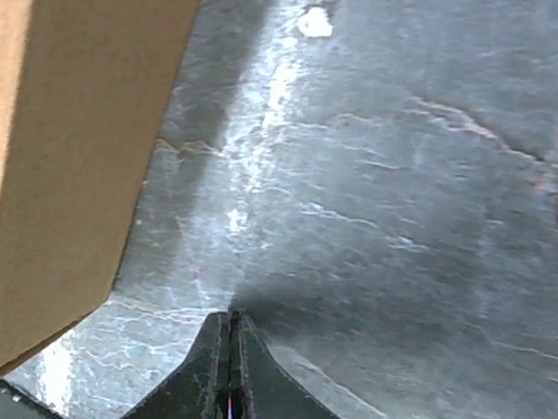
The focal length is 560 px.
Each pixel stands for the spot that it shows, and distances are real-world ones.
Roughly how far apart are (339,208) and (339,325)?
30 millimetres

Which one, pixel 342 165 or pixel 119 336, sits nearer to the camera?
pixel 342 165

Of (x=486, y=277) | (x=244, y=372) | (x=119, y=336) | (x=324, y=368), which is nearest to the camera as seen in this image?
(x=244, y=372)

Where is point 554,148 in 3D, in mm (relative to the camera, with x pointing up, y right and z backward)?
(11, 52, -112)

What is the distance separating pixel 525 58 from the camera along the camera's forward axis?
110 millimetres

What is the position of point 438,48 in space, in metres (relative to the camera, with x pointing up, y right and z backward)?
(0.031, 0.031, -0.115)

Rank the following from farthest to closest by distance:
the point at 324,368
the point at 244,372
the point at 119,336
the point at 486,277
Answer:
the point at 119,336 → the point at 324,368 → the point at 486,277 → the point at 244,372

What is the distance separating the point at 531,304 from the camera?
0.121 m

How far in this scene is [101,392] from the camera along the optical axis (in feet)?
0.584

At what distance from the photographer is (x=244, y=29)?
0.419ft

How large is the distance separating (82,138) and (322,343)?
0.251 feet

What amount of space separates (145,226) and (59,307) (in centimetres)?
3.2

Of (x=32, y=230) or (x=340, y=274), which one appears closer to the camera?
(x=32, y=230)

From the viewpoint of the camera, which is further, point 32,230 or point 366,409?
point 366,409

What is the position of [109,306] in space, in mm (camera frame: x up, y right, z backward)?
(-29, -52, -166)

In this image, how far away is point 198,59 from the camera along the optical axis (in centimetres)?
13.4

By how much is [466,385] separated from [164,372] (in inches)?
3.39

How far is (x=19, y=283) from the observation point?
11.6cm

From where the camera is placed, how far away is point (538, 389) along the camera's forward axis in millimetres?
125

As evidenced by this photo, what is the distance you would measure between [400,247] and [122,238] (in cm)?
7.4

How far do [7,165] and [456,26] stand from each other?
0.287ft

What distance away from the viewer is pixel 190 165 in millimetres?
142

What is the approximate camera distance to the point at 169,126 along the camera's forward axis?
141 mm
